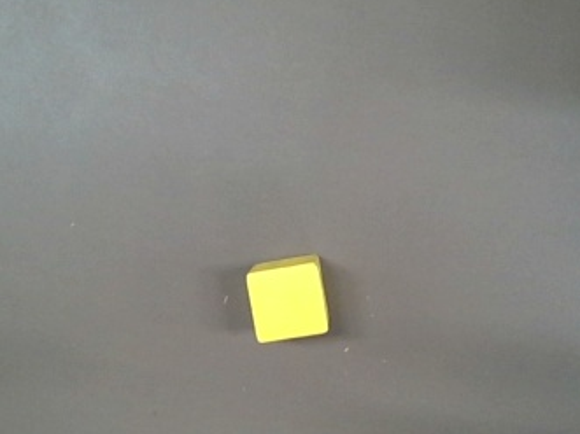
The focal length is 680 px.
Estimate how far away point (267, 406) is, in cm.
51.9
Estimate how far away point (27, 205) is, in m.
0.518
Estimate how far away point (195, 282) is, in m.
0.513
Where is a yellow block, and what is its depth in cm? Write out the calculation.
Position in the image: (284, 287)
Opposite edges: (281, 261), (294, 339)
Size in pixels = sqrt((294 - 281)**2 + (339 - 261)**2) = 79 px
Physical size ~ 5.5 cm
Distance = focal length * physical size / size in pixels = 680 * 5.5 / 79 = 47.3 cm
